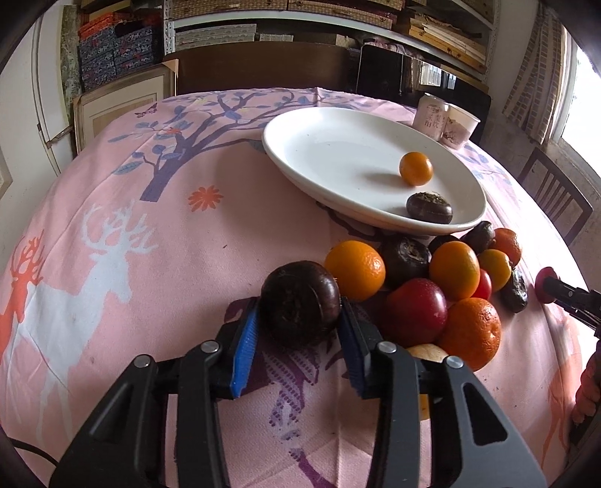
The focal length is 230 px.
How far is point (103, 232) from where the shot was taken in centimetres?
15.0

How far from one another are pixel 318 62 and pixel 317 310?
1.155m

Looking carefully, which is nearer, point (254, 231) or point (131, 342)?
point (131, 342)

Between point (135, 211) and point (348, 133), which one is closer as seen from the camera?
point (135, 211)

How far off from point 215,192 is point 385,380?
190mm

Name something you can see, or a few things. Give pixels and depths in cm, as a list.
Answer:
- pale fruit (428,353): 9.2 cm

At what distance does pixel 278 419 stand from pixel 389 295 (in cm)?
9.0

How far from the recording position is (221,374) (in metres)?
0.067

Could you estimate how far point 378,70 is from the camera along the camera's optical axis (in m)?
1.770

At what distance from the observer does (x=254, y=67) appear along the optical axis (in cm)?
81.1

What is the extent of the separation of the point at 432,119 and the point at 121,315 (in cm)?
51.3

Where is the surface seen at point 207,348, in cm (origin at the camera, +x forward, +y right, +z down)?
(7.5, -3.3, 3.8)

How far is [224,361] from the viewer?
0.073 meters

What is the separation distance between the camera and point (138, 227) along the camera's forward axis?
161 mm

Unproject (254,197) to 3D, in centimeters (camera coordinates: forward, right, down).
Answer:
(19.2, -3.6, -4.2)

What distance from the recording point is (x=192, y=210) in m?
0.178

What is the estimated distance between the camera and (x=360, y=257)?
12.3 cm

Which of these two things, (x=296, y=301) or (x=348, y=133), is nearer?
(x=296, y=301)
